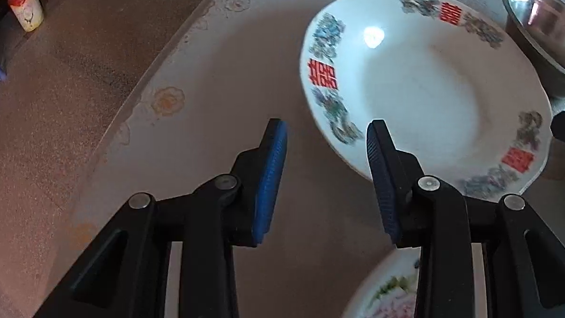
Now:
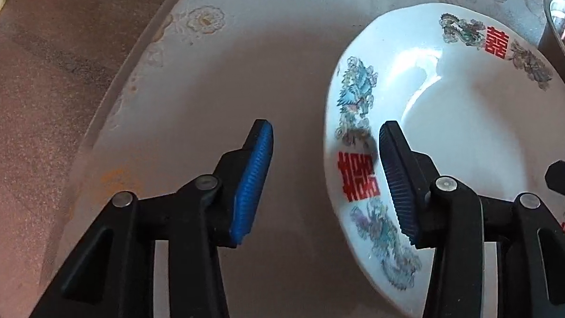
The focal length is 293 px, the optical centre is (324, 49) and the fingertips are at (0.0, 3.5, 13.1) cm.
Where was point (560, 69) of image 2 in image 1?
[513, 35]
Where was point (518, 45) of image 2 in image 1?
[470, 15]
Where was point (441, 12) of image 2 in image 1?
out of view
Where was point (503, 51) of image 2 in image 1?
[456, 20]
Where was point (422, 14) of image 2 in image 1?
out of view
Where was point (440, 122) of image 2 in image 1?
[397, 78]
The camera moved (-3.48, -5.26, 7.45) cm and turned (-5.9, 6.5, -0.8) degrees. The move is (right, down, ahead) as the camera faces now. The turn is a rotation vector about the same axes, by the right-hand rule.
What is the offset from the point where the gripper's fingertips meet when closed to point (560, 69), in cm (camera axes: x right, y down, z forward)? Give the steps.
Match in image 1: (513, 35)
Lens distortion: too large to triangulate
Depth ≈ 18.1 cm
Right of the camera ≈ 19.2 cm
Down from the camera ≈ 1.6 cm
From the fingertips = (right, down, depth) − fingertips = (19.2, 1.6, 18.1) − (0.0, 3.5, 13.1) = (19.2, -1.9, 5.0) cm
Between the fingers? no
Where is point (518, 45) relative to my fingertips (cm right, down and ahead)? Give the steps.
Match in image 1: (470, 15)
Lens distortion: too large to triangulate
Depth ≈ 18.3 cm
Right of the camera ≈ 14.4 cm
Down from the camera ≈ -0.3 cm
From the fingertips = (right, down, depth) − fingertips = (14.4, -0.3, 18.3) − (0.0, 3.5, 13.1) = (14.4, -3.8, 5.2) cm
Between the fingers? no
